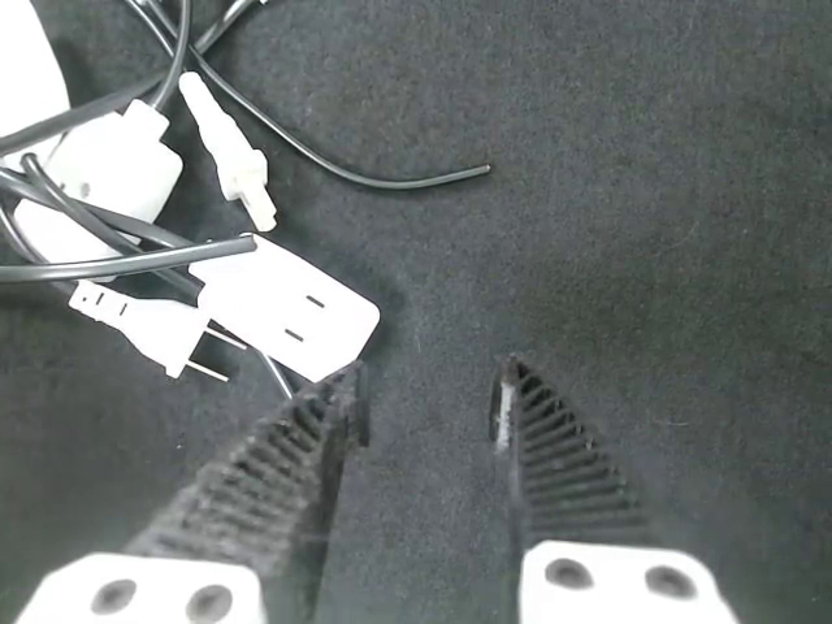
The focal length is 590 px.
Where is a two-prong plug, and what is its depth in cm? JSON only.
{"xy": [144, 325], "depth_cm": 18.0}
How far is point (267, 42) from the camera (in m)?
0.192
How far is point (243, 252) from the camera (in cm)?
17.2
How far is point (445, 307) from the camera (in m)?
0.197
